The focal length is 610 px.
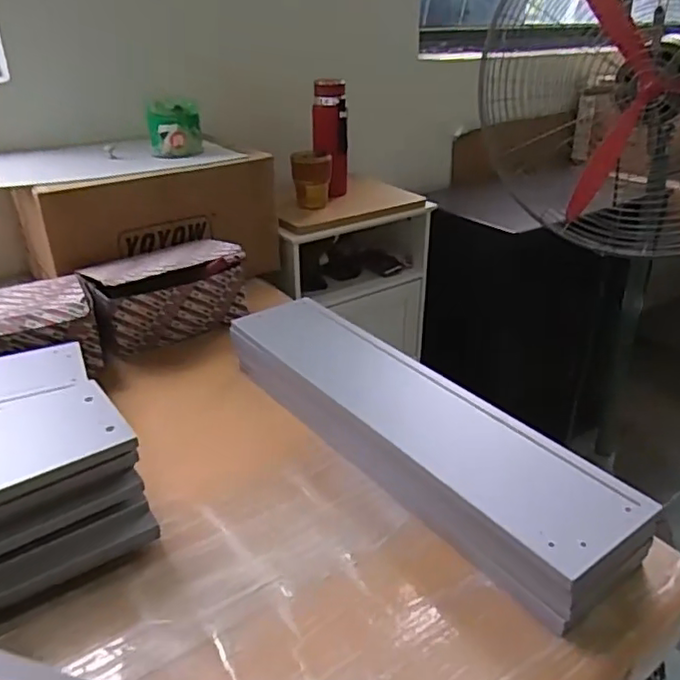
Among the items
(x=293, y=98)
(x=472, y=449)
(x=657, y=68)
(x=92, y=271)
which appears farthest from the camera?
(x=293, y=98)

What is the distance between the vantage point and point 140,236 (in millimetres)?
1082

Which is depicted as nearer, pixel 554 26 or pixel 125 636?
pixel 125 636

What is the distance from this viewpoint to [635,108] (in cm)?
125.0

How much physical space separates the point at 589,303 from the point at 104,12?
4.320 feet

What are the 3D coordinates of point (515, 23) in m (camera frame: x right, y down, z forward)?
(0.378, -0.681, 1.307)

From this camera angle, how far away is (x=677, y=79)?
1177 mm

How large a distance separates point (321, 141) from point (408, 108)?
585 mm

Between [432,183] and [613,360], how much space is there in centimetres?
84.5

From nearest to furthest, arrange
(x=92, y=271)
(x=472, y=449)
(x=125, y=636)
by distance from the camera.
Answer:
(x=125, y=636) < (x=472, y=449) < (x=92, y=271)

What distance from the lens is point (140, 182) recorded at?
1053 mm

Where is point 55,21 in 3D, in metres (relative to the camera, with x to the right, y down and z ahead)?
(-0.606, -0.678, 1.293)

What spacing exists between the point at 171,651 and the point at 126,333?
0.548 metres

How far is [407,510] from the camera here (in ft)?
2.145

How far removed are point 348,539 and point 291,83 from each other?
148.6 cm

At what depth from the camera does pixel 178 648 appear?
51.1cm

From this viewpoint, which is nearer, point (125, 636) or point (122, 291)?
point (125, 636)

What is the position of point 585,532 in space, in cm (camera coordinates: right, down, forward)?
(20.7, 16.2, 51.2)

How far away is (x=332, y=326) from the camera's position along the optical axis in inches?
33.93

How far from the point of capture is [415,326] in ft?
5.331

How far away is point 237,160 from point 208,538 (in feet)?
2.528

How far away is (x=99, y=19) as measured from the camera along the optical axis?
4.592ft

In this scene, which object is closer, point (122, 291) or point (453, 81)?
point (122, 291)
